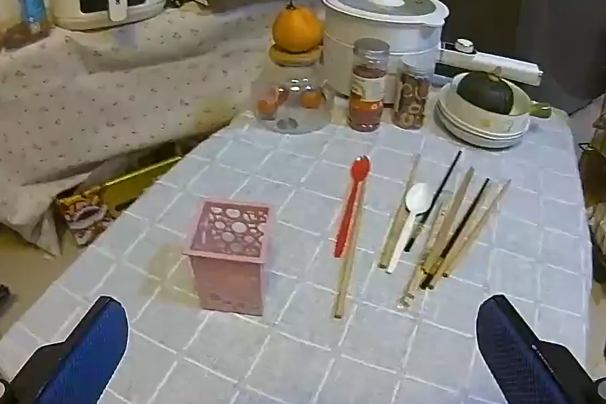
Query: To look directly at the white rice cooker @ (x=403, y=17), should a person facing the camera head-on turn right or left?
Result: left
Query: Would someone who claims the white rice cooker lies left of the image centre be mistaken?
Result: yes
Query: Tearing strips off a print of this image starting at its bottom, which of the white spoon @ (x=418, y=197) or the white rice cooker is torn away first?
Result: the white spoon
